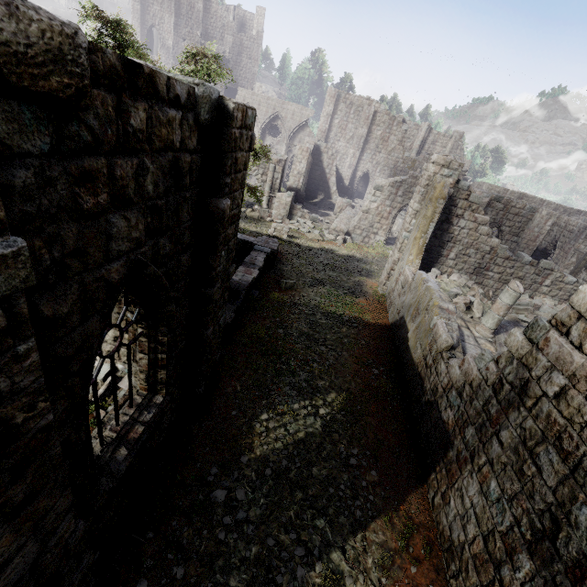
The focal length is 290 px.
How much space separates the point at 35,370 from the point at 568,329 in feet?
21.4

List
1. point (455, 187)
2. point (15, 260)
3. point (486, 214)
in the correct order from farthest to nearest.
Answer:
point (486, 214)
point (455, 187)
point (15, 260)

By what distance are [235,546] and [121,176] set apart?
5.97 meters

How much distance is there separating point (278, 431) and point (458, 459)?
395cm

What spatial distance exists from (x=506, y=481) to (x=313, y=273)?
42.6 ft

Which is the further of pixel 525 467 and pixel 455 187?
pixel 455 187

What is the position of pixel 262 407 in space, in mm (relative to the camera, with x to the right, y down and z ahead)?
(-808, 3003, 7719)

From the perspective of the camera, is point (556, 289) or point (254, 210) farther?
point (254, 210)

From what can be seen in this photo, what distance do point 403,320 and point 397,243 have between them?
5.65 meters

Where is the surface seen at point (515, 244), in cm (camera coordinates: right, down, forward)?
(1741, -384, 2297)

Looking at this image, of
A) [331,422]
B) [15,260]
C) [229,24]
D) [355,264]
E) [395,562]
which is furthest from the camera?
[229,24]

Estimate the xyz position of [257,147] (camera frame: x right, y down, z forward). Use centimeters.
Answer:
(-144, -581, 1166)

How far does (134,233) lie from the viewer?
3092 mm

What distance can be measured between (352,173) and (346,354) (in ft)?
118

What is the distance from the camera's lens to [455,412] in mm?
6629

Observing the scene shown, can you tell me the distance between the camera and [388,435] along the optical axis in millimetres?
7965

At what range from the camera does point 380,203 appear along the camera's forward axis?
23328 mm

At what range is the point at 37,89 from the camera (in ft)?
5.59

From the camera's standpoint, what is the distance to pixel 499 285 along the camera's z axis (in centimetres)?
1566

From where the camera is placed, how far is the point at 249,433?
7027 millimetres

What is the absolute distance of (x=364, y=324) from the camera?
1305cm

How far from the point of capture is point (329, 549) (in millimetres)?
5355

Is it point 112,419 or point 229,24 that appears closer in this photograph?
point 112,419
